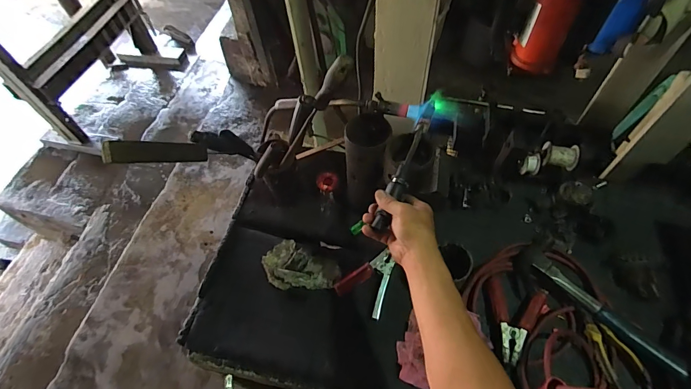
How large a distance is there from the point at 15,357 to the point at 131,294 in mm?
754

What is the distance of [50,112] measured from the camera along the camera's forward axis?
7.456 ft

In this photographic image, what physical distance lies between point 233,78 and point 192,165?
0.79m

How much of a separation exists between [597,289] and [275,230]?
2.269ft

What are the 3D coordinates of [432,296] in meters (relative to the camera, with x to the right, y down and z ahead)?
(0.110, 0.129, 0.456)

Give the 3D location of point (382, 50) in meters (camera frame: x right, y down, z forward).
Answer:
(0.089, -0.341, 0.859)

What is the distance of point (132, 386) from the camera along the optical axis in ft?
4.86

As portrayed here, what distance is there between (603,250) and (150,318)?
68.07 inches

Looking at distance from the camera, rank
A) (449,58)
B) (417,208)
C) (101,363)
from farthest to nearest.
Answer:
(449,58), (101,363), (417,208)

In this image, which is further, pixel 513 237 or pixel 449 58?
pixel 449 58

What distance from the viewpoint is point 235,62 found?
8.029 ft

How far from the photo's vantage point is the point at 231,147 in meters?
0.60

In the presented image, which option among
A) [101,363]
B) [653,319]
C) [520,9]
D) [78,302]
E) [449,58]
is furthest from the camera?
[449,58]

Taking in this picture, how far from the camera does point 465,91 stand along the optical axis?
2.48 meters

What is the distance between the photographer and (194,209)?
1971 millimetres

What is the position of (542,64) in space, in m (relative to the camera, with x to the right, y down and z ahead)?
(0.492, -0.325, 0.903)

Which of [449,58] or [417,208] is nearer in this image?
[417,208]

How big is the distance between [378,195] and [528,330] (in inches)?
15.46

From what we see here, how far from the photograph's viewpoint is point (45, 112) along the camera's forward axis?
2262 millimetres

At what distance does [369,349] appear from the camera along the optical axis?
2.289 feet

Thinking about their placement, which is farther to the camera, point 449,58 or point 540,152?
point 449,58

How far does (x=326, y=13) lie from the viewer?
203.7 cm

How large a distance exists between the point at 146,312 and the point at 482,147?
1.58 m
